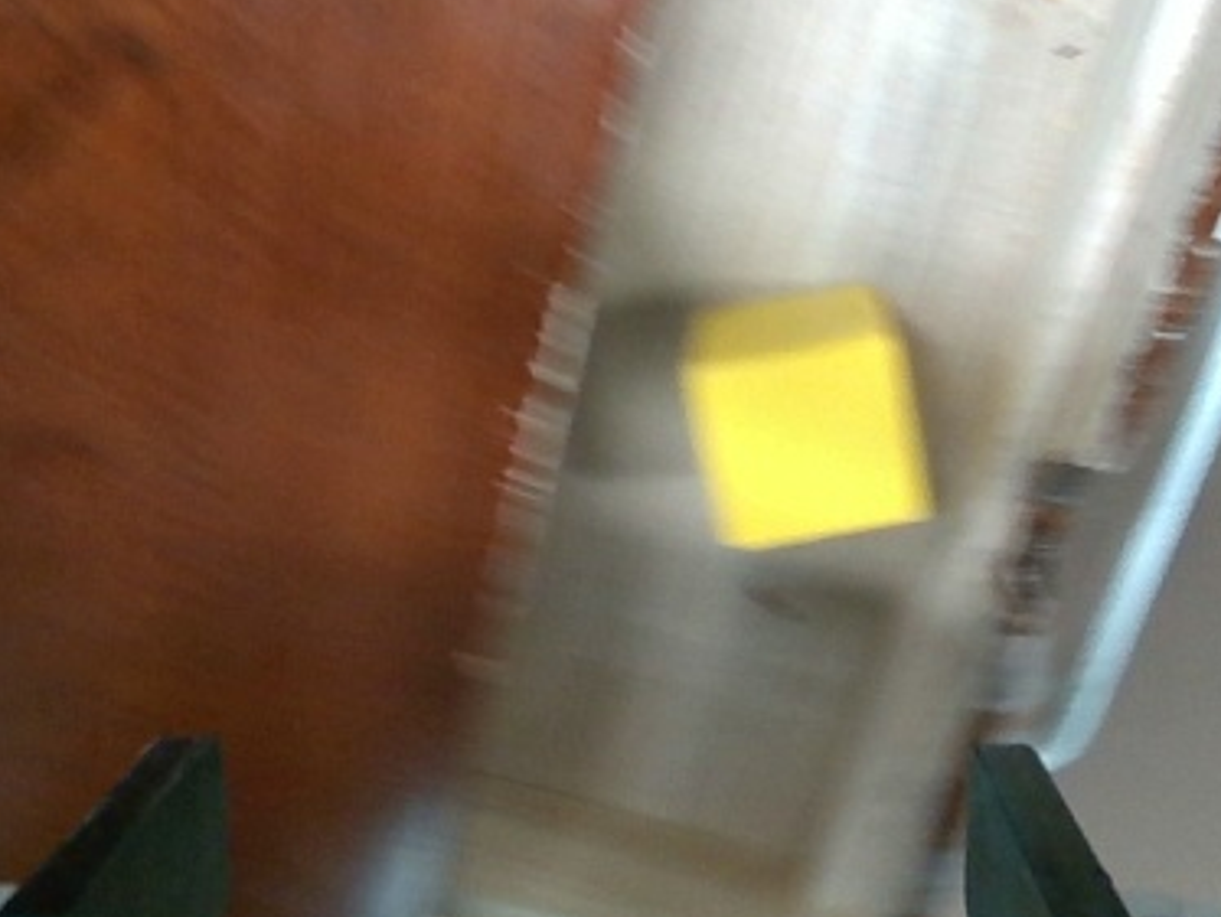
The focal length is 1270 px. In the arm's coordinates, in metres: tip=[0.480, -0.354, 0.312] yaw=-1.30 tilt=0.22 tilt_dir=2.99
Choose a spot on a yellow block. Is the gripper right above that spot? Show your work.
Yellow block: pixel (791, 383)
Spot straight below the gripper: (689, 382)
Offset right in the image ≈ 0.024 m
Offset up in the image ≈ 0.001 m
Image right, in the arm's axes = (cos(yaw), sin(yaw)) = (cos(-1.30), sin(-1.30)) = (0.267, -0.964)
Image up, in the arm's axes = (-sin(yaw), cos(yaw)) = (0.964, 0.267)
Move = offset right × image right + offset up × image up = 0.024 × (0.267, -0.964) + 0.001 × (0.964, 0.267) = (0.007, -0.023) m
New position = tip + move = (0.480, -0.354) + (0.007, -0.023) = (0.487, -0.377) m
Length of the move = √(0.007² + (-0.023)²) = 0.024 m
Lined up (within 0.02 m)? 0.024 ≥ 0.02, so no
